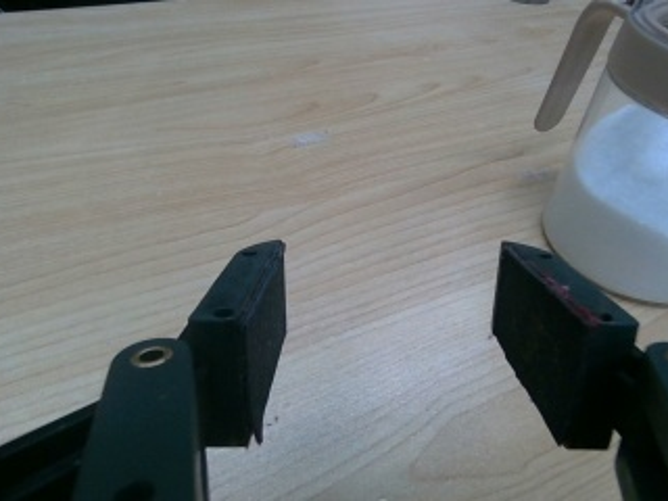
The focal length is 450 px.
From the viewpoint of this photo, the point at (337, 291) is 18.2 centimeters away.
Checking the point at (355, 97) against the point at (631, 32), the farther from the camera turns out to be the point at (355, 97).
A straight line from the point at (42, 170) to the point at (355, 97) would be 18.7 centimeters long.
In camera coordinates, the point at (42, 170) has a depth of 23.6 centimeters.
